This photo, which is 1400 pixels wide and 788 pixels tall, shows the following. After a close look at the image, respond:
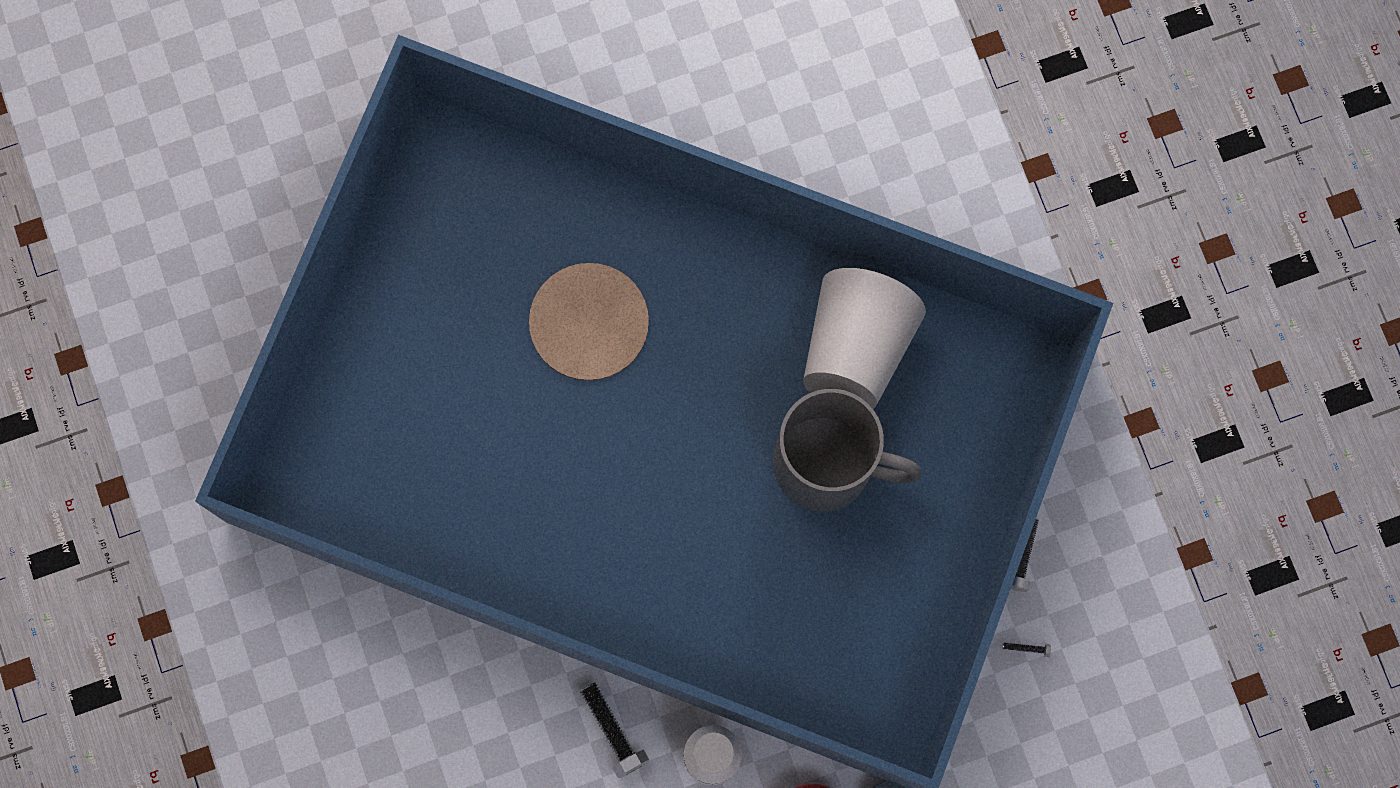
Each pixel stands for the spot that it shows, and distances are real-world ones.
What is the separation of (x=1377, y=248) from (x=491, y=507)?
1300mm

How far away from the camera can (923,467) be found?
1813 millimetres

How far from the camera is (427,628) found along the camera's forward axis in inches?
70.30

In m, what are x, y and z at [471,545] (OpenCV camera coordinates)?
(-0.185, 0.123, 1.796)

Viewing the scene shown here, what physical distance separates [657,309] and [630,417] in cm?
9.3

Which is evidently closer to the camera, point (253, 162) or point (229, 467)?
point (229, 467)

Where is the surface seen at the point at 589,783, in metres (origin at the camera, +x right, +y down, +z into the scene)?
(-0.088, 0.310, 1.764)

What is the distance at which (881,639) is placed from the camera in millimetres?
1786

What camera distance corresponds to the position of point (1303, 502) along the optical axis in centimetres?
256.5

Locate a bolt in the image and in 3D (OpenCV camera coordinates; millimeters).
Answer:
(1028,648), at (264, 204, 1782)

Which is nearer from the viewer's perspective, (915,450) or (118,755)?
(915,450)

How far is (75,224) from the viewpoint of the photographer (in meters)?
1.85

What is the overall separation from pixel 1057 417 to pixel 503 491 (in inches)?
17.68

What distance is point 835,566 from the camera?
5.894 feet

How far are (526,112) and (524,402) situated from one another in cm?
23.6

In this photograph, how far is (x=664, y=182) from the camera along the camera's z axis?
6.056 feet

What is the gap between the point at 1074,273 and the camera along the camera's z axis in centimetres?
261.4
